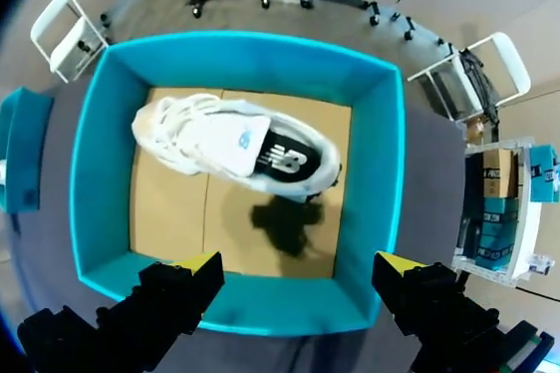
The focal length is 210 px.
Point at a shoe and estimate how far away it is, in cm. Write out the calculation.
Location: (241, 142)
Opposite edges: (228, 179), (247, 101)
Span in the image = sqrt((247 - 228)**2 + (179 - 101)**2) = 80 px
Real span ~ 8.0 cm
Depth = focal length * real span / span in the image = 210 * 8.0 / 80 = 21.0 cm
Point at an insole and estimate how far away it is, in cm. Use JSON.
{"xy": [286, 160], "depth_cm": 26.8}
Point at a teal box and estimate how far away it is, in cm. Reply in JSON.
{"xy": [226, 60], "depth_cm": 21.5}
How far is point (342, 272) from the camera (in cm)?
28.5
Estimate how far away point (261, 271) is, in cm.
29.9
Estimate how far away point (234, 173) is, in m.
0.197
